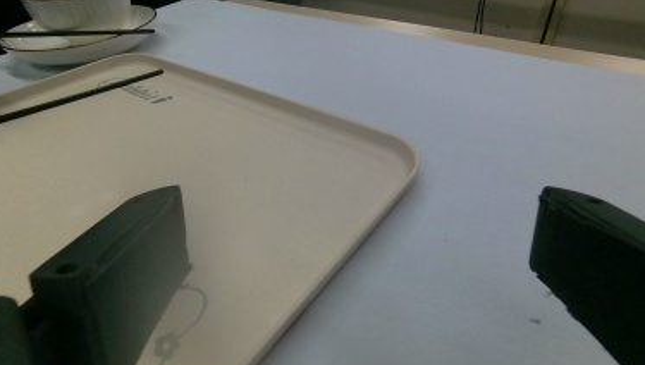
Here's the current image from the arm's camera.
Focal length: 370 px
1. What's the depth of the tray at (217, 167) in this frame (centimetres)?
Roughly 26.0 centimetres
2. Find a plate. Give the pixel, then the depth in centimetres.
(62, 50), 39.5 centimetres
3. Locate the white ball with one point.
No white ball in view
